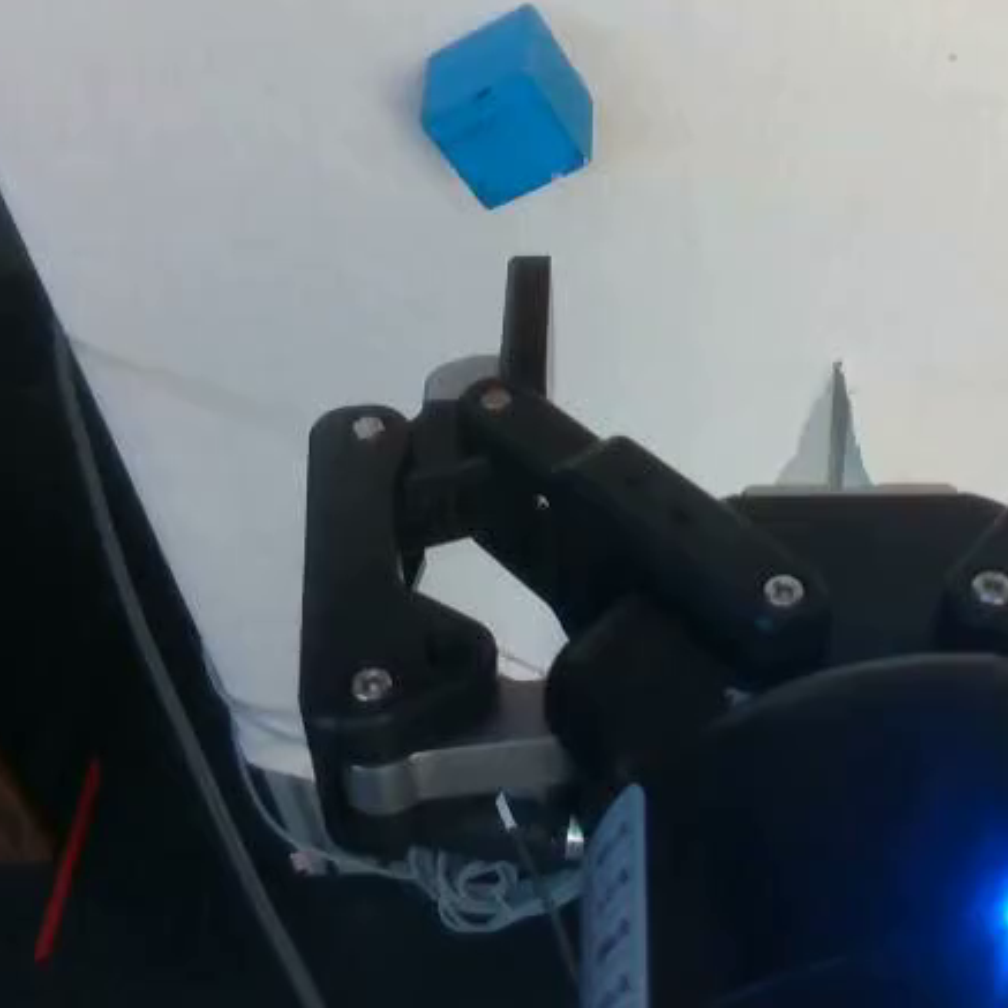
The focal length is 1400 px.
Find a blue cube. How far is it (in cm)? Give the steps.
Location: (504, 109)
Edges: (469, 35), (543, 184)
Apparent span = sqrt((543 - 469)^2 + (184 - 35)^2) = 166 px
True span: about 6.6 cm
Distance = focal length * true span / apparent span = 1400 * 6.6 / 166 = 55.7 cm
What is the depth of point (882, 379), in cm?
70.2
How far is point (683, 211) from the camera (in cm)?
63.1
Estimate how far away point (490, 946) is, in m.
1.069
